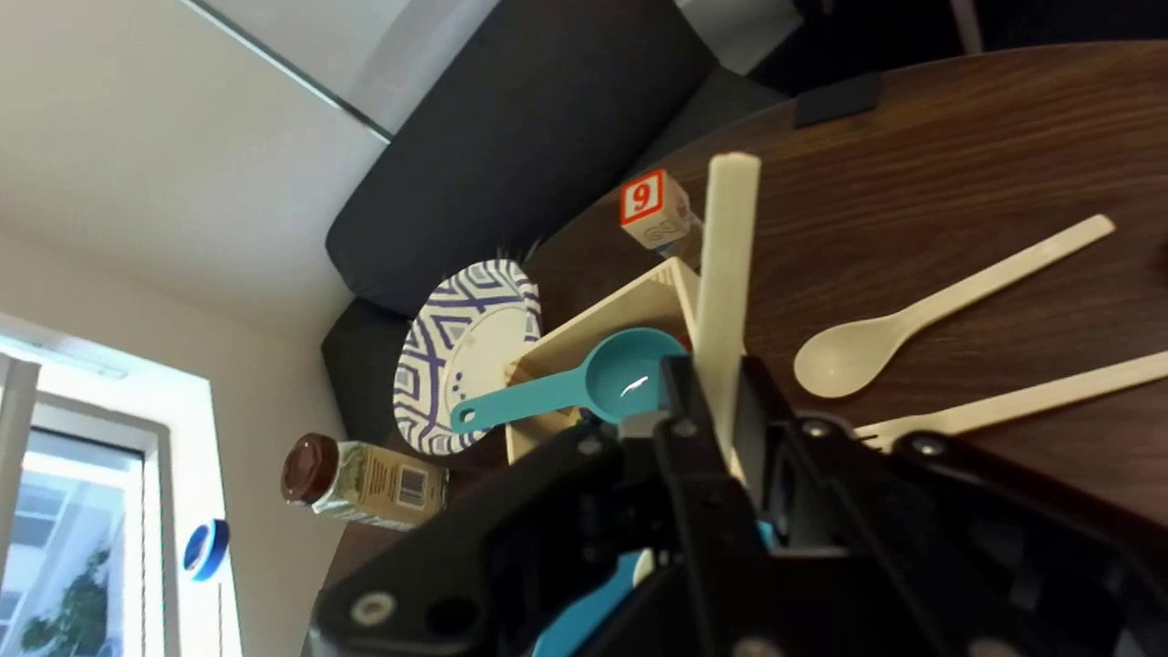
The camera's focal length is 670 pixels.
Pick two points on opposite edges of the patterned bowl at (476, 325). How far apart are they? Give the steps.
Actual size: about 15.0 cm
Edges: (411, 445), (514, 262)
Size in pixels = sqrt((514 - 411)^2 + (445 - 262)^2) = 210 px
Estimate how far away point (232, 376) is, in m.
1.373
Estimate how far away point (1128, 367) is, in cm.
26.2
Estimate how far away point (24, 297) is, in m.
1.170
